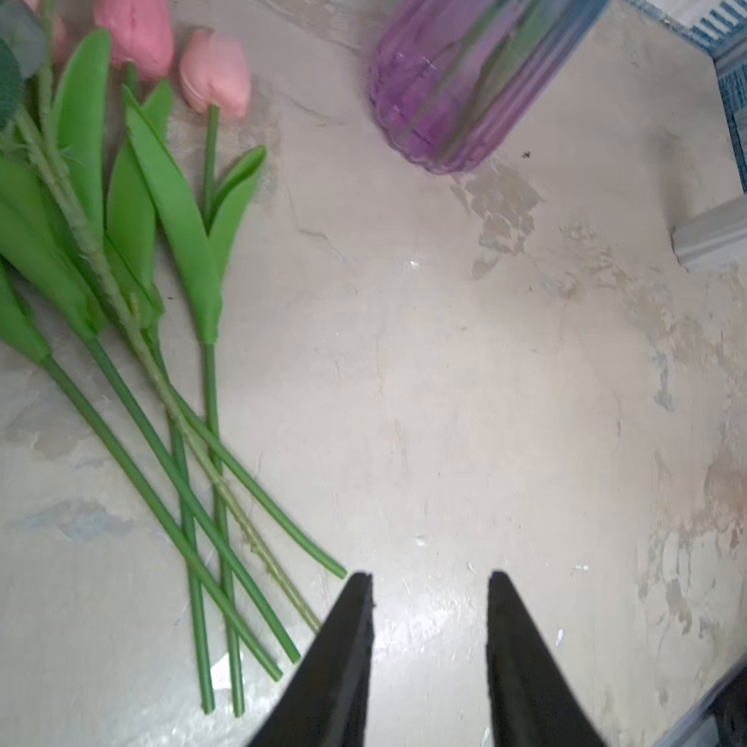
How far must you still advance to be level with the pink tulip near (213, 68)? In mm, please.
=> Around 198 mm forward.
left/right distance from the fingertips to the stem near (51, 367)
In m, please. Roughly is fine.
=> Just about 0.16 m left.
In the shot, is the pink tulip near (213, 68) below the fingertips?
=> No.
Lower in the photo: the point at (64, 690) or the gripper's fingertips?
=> In the photo, the point at (64, 690) appears lower than the gripper's fingertips.
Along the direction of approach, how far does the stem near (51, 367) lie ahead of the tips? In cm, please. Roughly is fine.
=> 10 cm in the pointing direction.
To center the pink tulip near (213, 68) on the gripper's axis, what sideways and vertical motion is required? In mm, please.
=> It's 114 mm left and 110 mm up.
